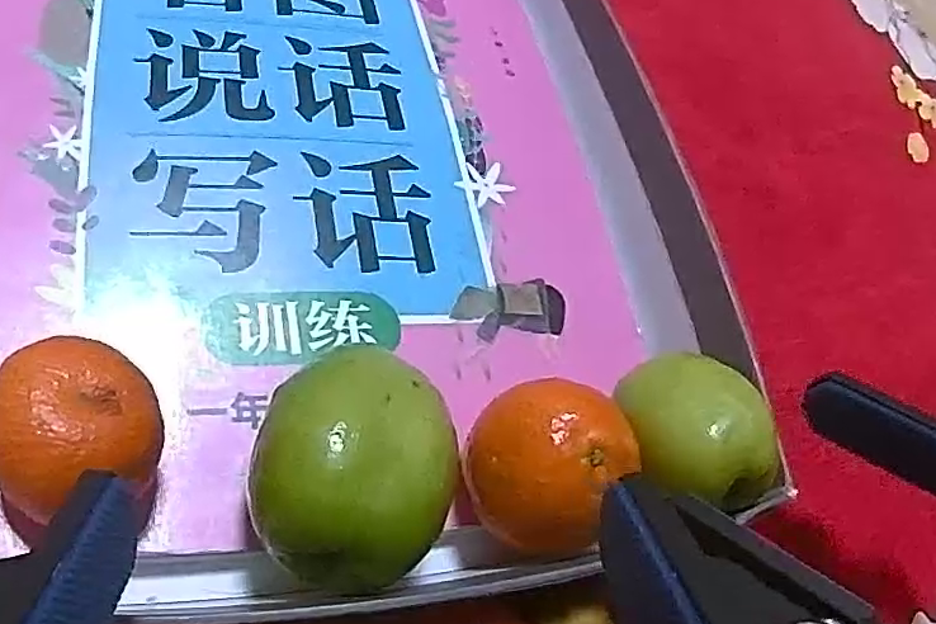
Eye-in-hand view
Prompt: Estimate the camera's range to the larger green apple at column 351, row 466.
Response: about 14.7 cm

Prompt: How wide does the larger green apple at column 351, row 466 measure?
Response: about 4.2 cm

